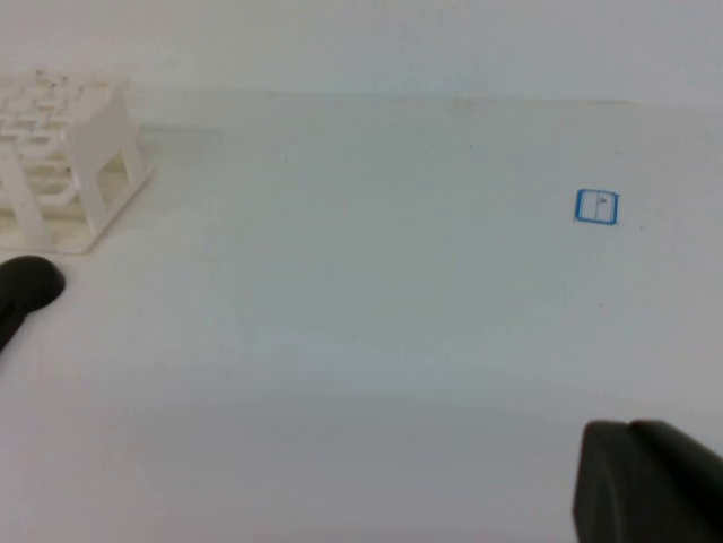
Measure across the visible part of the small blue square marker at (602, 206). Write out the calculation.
Actual size ≈ 2.6 cm
Edge pixels: (576, 205), (617, 208)
Size in the image = sqrt((617 - 576)^2 + (208 - 205)^2) = 41 px
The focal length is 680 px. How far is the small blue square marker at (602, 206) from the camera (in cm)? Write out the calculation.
Distance from the camera = focal length * actual size / size in the image = 680 * 2.6 / 41 = 43.1 cm
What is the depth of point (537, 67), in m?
0.57
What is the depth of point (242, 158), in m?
0.52
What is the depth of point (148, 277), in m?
0.41
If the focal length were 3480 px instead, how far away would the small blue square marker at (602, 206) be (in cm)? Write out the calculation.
Distance from the camera = focal length * actual size / size in the image = 3480 * 2.6 / 41 = 220.7 cm
